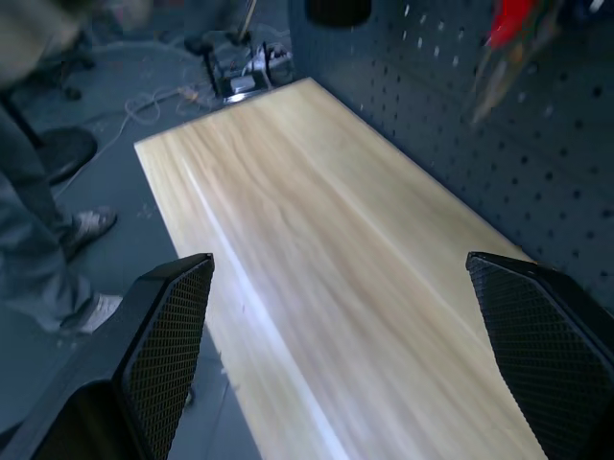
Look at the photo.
Measured from the camera, the spot at pixel [416, 29] is 14.2 inches away.
Along the camera's viewing axis, the spot at pixel [181, 177] is 19.2 inches out.
The photo places the spot at pixel [189, 195] at a depth of 18.3 inches.
